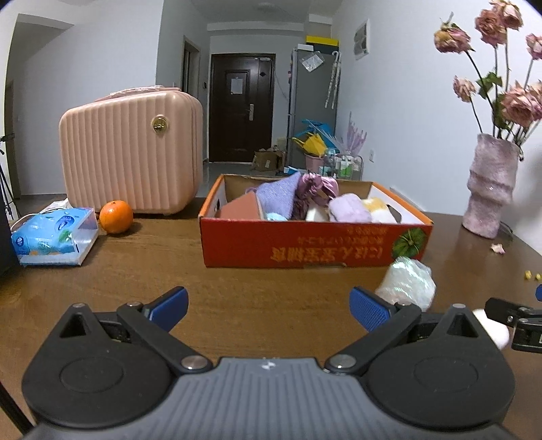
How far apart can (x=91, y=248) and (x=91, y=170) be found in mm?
168

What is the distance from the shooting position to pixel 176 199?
0.43 meters

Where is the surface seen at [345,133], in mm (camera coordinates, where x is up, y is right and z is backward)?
(935, 759, -2362)

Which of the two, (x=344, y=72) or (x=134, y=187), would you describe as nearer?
(x=134, y=187)

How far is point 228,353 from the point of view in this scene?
199 mm

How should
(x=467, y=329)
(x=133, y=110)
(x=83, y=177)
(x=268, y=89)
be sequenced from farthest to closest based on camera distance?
(x=268, y=89) > (x=83, y=177) > (x=133, y=110) > (x=467, y=329)

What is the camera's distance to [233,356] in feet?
0.65

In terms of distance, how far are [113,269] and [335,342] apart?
0.29m

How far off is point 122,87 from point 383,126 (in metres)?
2.55

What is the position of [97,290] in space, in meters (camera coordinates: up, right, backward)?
(-0.079, -0.210, -0.250)

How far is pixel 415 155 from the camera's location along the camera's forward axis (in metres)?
1.12

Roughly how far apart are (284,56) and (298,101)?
1.97 m

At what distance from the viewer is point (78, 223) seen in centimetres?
29.4

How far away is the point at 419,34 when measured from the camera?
0.86 m

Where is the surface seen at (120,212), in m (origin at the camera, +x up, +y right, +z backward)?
(0.024, -0.249, -0.370)

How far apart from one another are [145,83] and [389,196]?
2.64 m

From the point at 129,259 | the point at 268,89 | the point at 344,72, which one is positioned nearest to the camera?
the point at 129,259

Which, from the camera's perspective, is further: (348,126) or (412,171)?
(348,126)

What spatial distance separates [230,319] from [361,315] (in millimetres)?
155

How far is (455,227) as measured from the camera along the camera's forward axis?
1.604ft

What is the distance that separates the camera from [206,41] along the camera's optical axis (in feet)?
11.35

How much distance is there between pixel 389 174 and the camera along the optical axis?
1.43 m

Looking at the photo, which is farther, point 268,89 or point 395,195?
point 268,89
